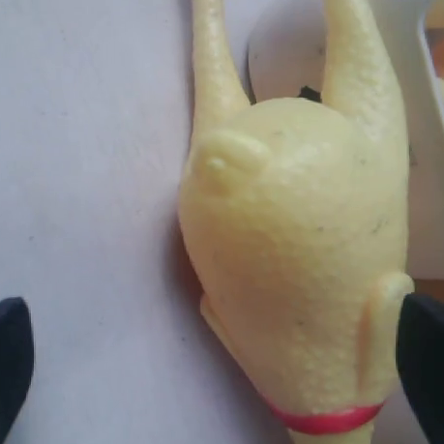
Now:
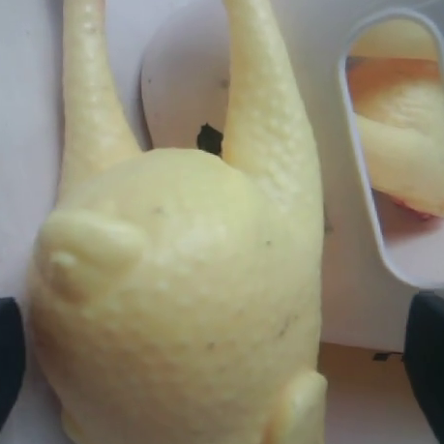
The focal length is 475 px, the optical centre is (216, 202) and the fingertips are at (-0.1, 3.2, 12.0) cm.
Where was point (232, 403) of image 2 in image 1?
[337, 279]
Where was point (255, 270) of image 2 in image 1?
[353, 177]
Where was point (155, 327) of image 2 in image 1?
[279, 212]
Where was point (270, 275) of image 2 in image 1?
[364, 183]
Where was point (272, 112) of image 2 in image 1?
[362, 65]
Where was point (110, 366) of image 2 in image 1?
[247, 243]
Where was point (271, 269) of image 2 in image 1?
[365, 179]
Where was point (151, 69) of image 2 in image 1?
[257, 47]
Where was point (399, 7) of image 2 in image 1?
out of view
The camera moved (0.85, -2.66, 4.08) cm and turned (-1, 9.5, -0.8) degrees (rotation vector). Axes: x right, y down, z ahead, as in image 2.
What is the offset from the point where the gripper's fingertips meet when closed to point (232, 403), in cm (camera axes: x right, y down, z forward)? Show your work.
Match in image 1: (337, 279)
Lens distortion: small
Without the rotation = (337, 279) rotated by (1, -9.5, 0.8) degrees = (255, 270)
Disparity in y = 270 − 403 = -133 px
Pixels from centre = 270 − 202 = 68 px
Depth = (focal length × move down − pixels from centre × move ahead) ÷ disparity = (475 × (-2.66) − 68 × 4.08) ÷ (-133) = (-1263.5 − 277.44) ÷ (-133) = -1540.94 ÷ (-133) = 11.6 cm
Right of the camera = (x − centre x) × depth ÷ focal length = (232 − 216) × 11.6 ÷ 475 = 0.4 cm
Down from the camera = (y − centre y) × depth ÷ focal length = (403 − 202) × 11.6 ÷ 475 = 4.9 cm
Offset = (right, down, depth) − fingertips = (0.4, 4.9, 11.6) − (-0.1, 3.2, 12.0) = (0.5, 1.7, -0.4) cm
Would closing now pinch that exact spot? maybe
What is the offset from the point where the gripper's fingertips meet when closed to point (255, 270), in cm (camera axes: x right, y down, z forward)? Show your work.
Match in image 1: (353, 177)
Lens distortion: small
Without the rotation = (353, 177) rotated by (1, -9.5, 0.8) degrees = (271, 171)
Disparity in y = 171 − 270 = -99 px
Pixels from centre = 171 − 202 = -31 px
Depth = (focal length × move down − pixels from centre × move ahead) ÷ disparity = (475 × (-2.66) − (-31) × 4.08) ÷ (-99) = (-1263.5 − (-126.48)) ÷ (-99) = -1137.02 ÷ (-99) = 11.5 cm
Right of the camera = (x − centre x) × depth ÷ focal length = (255 − 216) × 11.5 ÷ 475 = 0.9 cm
Down from the camera = (y − centre y) × depth ÷ focal length = (270 − 202) × 11.5 ÷ 475 = 1.6 cm
Offset = (right, down, depth) − fingertips = (0.9, 1.6, 11.5) − (-0.1, 3.2, 12.0) = (1.0, -1.6, -0.5) cm
Would closing now pinch that exact spot? maybe
